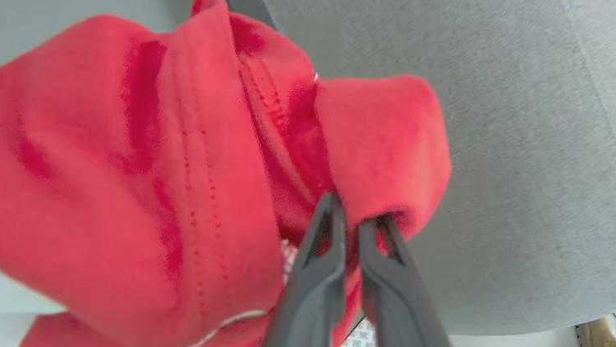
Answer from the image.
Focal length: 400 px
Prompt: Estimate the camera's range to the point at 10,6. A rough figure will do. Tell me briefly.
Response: Depth: 14 inches.

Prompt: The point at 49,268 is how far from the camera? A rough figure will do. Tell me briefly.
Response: About 4 inches.

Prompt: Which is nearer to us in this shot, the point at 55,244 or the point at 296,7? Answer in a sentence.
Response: The point at 55,244 is in front.

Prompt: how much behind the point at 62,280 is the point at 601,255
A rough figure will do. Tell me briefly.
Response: 8 inches farther.

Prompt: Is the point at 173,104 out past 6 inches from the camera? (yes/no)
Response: No

